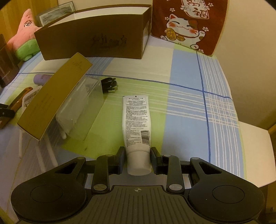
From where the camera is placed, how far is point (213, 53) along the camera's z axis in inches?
13.62

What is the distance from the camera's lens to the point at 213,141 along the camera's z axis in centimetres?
18.1

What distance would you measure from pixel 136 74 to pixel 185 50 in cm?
20.6

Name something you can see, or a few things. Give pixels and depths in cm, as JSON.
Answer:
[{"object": "open brown box", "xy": [96, 43], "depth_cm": 27.0}]

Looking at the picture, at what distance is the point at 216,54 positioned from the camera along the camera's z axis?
553 mm

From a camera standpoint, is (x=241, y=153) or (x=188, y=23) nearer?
(x=241, y=153)

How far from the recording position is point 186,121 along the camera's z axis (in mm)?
202

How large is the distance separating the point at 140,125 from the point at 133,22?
22.1 centimetres

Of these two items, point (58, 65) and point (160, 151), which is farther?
point (58, 65)

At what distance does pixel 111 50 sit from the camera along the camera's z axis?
28.7 cm

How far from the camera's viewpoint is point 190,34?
0.312 meters

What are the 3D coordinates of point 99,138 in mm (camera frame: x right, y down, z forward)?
(-56, 29, 184)

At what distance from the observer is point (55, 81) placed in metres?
0.138

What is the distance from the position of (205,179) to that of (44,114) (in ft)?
0.540

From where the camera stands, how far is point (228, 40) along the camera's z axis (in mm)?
458

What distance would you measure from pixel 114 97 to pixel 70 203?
20.4cm

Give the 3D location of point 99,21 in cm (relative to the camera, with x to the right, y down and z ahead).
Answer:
(-8.5, -21.9, 21.7)
